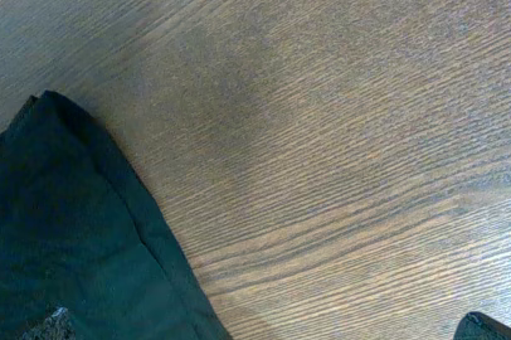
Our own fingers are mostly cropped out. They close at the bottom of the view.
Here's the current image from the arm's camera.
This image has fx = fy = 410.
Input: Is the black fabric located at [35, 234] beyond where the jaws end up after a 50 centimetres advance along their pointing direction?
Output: Nope
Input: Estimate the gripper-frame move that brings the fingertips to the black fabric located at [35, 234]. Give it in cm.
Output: Left 17.6 centimetres, down 9.5 centimetres and forward 19.4 centimetres
